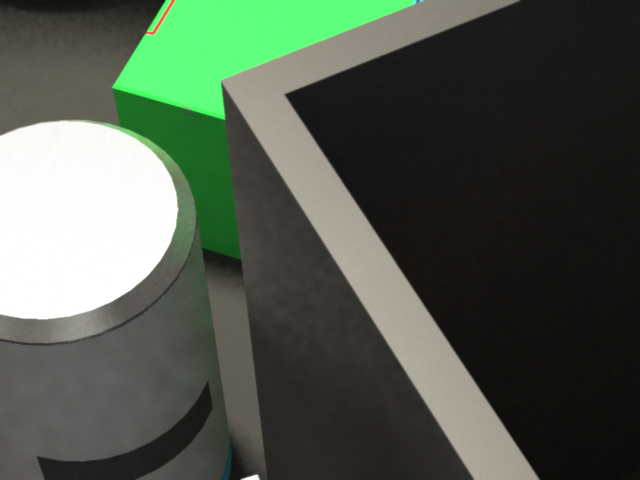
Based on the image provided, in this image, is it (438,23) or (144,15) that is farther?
(144,15)

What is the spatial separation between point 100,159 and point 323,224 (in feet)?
0.484

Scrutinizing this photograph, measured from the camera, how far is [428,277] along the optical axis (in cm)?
34.5

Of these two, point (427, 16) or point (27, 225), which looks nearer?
point (427, 16)

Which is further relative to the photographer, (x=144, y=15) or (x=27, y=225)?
(x=144, y=15)

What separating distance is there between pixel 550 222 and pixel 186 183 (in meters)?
0.094

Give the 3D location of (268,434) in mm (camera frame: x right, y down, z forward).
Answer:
(-11, 43, 371)

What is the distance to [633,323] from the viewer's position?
0.407 metres

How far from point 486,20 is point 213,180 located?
22.1 cm

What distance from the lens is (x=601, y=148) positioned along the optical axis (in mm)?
340

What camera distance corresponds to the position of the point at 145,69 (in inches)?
19.18

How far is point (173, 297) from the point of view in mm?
387

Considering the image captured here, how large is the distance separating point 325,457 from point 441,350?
3.20 inches

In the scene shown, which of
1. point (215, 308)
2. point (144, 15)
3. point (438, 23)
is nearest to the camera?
point (438, 23)

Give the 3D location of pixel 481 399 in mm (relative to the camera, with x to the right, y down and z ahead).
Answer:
(24, 23, 243)

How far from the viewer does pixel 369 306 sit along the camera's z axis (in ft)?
0.832

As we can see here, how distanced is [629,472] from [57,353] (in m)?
0.183

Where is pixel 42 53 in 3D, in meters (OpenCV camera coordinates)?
(-0.098, -0.066, 0.588)

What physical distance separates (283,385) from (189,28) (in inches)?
7.46

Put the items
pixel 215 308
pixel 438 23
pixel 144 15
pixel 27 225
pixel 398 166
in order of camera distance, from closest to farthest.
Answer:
pixel 438 23 < pixel 398 166 < pixel 27 225 < pixel 215 308 < pixel 144 15

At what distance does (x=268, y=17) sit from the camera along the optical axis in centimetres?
49.8

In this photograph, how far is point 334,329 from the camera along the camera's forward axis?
277 millimetres

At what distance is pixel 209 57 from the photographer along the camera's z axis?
489 millimetres
